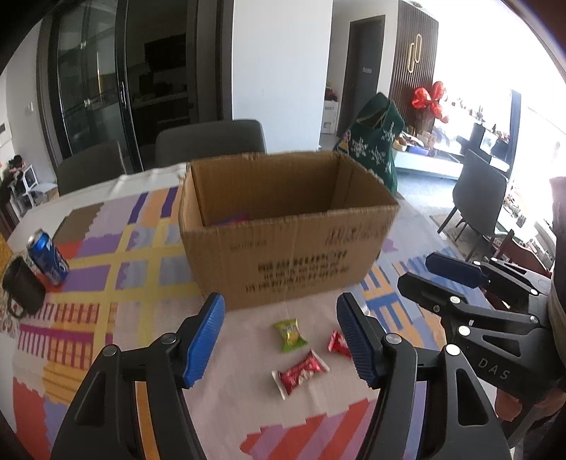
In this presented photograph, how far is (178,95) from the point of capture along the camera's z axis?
2329mm

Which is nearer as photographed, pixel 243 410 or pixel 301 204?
pixel 243 410

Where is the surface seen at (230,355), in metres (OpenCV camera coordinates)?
(-0.060, 0.139, 0.233)

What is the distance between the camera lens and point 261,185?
316 mm

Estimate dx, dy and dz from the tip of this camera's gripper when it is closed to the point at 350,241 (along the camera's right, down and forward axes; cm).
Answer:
(7.7, -3.3, 9.9)

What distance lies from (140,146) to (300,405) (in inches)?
145.75

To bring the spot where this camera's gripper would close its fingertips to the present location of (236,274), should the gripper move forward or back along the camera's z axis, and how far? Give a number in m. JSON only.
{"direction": "forward", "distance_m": 0.088}

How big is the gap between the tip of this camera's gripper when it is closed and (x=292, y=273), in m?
0.114

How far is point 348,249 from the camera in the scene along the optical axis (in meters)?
0.239

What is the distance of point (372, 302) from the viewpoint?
295mm

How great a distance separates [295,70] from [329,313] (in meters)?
1.377

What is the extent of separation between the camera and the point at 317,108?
4.124ft

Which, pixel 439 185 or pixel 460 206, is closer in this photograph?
pixel 460 206

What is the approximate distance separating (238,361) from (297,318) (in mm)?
95

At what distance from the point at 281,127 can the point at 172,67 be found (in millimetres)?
2640

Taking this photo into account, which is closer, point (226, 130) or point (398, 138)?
point (226, 130)

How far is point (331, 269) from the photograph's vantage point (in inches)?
10.33

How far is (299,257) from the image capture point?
22.5 cm

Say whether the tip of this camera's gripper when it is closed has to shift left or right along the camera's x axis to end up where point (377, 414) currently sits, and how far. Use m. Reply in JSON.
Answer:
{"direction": "right", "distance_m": 0.029}

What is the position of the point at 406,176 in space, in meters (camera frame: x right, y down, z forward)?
(1.611, -0.813, 2.344)

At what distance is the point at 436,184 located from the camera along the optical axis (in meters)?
2.325

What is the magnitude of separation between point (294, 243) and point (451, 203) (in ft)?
9.118

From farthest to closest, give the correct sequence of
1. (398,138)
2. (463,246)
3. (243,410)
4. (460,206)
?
1. (398,138)
2. (463,246)
3. (460,206)
4. (243,410)

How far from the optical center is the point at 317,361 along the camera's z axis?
0.223 meters

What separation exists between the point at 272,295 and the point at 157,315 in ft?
0.554

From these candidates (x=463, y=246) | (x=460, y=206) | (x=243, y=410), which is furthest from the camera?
(x=463, y=246)

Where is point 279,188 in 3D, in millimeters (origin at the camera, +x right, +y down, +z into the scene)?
(-2, -81, 327)
